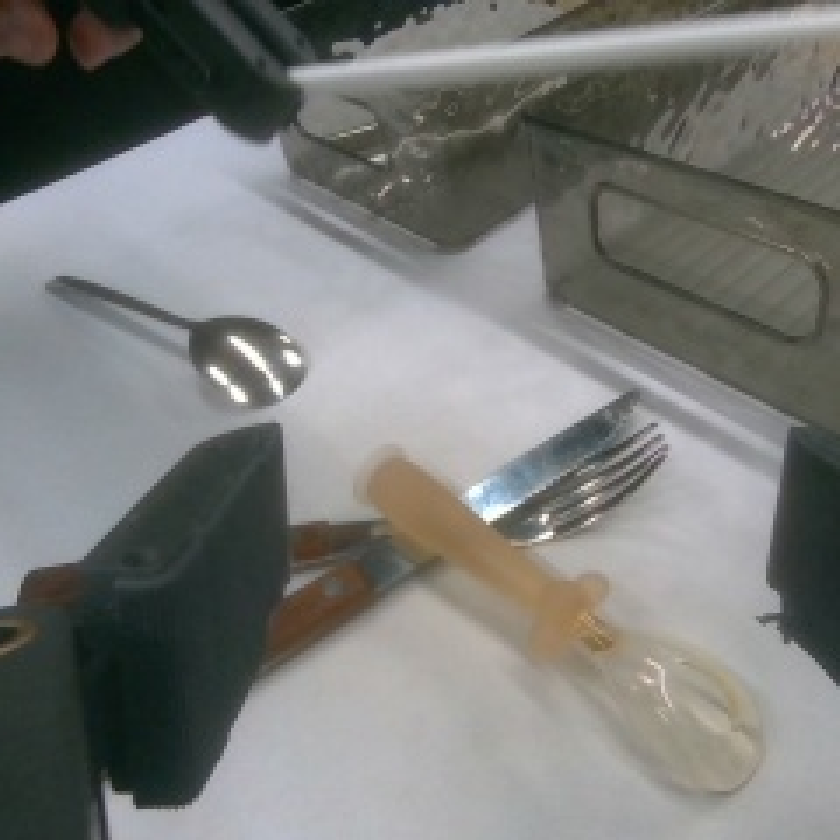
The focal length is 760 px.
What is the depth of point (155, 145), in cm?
49.1
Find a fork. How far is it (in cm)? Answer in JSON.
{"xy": [593, 488], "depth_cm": 23.3}
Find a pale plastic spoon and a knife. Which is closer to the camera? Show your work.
Pale plastic spoon: pixel (680, 698), depth ≈ 18.7 cm
Knife: pixel (316, 610), depth ≈ 21.0 cm
Compare the depths: 18.7 < 21.0
Answer: pale plastic spoon
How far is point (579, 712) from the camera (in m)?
0.19
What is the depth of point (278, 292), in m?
0.35
